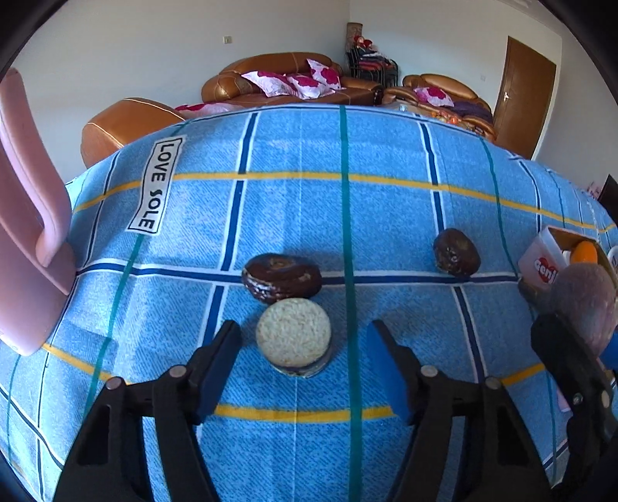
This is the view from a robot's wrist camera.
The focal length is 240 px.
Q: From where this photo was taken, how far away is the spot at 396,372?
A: I'd estimate 0.073 m.
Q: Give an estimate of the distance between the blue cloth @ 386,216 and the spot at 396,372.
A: Straight line: 0.118 m.
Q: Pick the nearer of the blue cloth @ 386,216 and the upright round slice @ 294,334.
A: The upright round slice is closest.
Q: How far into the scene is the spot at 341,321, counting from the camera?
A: The depth is 0.126 m.
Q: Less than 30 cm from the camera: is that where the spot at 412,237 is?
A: yes
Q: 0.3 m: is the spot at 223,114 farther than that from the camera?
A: no
